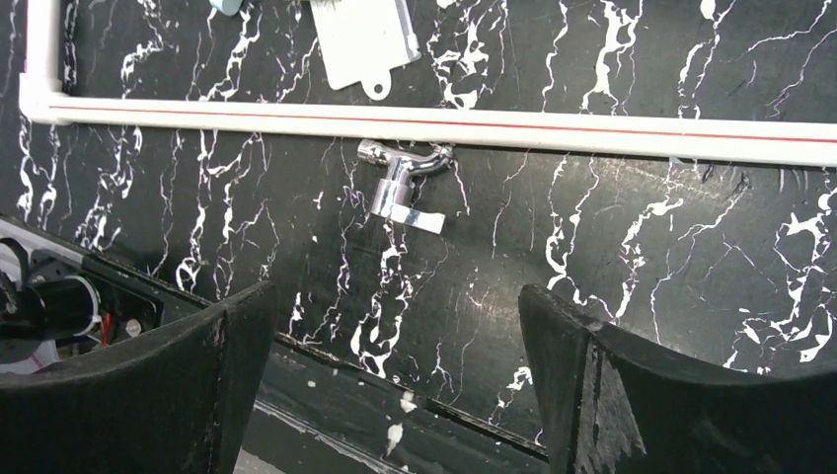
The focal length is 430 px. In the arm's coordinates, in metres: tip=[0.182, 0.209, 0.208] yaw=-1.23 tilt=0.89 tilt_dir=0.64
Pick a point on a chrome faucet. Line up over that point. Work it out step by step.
Chrome faucet: pixel (408, 165)
Where the gripper would land: (491, 255)
Offset right in the image ~ -0.063 m
Offset up in the image ~ 0.070 m
Image right, in the arm's axes = (cos(yaw), sin(yaw)) = (cos(-1.23), sin(-1.23)) = (0.334, -0.942)
Image up, in the arm's axes = (-sin(yaw), cos(yaw)) = (0.942, 0.334)
Move = offset right * image right + offset up * image up = -0.063 * (0.334, -0.942) + 0.070 * (0.942, 0.334) = (0.045, 0.083) m
Target = tip + move = (0.182, 0.209) + (0.045, 0.083) = (0.227, 0.292) m
Length of the move = sqrt(0.045**2 + 0.083**2) = 0.094 m
Lined up before moving (within 0.02 m)? 0.094 >= 0.02, so no
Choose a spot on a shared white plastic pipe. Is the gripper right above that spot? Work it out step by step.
Shared white plastic pipe: pixel (730, 140)
Where the gripper would land: (491, 255)
Offset right in the image ~ 0.154 m
Offset up in the image ~ 0.076 m
Image right, in the arm's axes = (cos(yaw), sin(yaw)) = (cos(-1.23), sin(-1.23)) = (0.334, -0.942)
Image up, in the arm's axes = (-sin(yaw), cos(yaw)) = (0.942, 0.334)
Move = offset right * image right + offset up * image up = 0.154 * (0.334, -0.942) + 0.076 * (0.942, 0.334) = (0.123, -0.120) m
Target = tip + move = (0.182, 0.209) + (0.123, -0.120) = (0.305, 0.089) m
Length of the move = sqrt(0.123**2 + (-0.120)**2) = 0.172 m
Lined up (within 0.02 m)? 0.172 >= 0.02, so no
